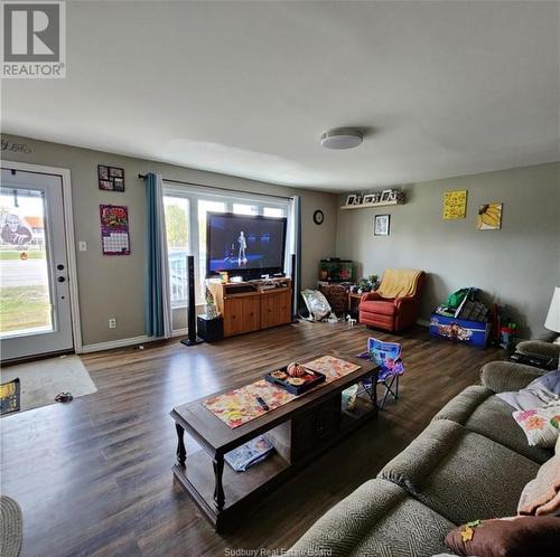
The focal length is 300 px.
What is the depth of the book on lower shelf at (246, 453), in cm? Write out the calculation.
Edges: (229, 466), (271, 442)
Physical size ≈ 29.4 cm
Size in the image = √((271 - 229)² + (466 - 442)²) = 48 px
Depth = focal length · physical size / size in the image = 300 · 29.4 / 48 = 183.8 cm
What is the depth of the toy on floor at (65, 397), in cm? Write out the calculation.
Edges: (54, 397), (73, 397)
Physical size ≈ 15.9 cm
Size in the image = 73 - 54 = 19 px
Depth = focal length · physical size / size in the image = 300 · 15.9 / 19 = 251.1 cm
